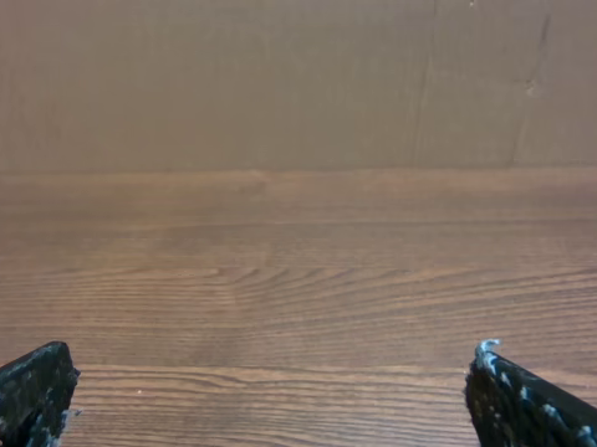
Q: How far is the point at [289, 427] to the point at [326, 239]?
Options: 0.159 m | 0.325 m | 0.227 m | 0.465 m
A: 0.227 m
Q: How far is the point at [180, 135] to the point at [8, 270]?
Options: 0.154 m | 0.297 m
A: 0.297 m
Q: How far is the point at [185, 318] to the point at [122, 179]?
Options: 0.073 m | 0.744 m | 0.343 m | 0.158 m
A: 0.343 m
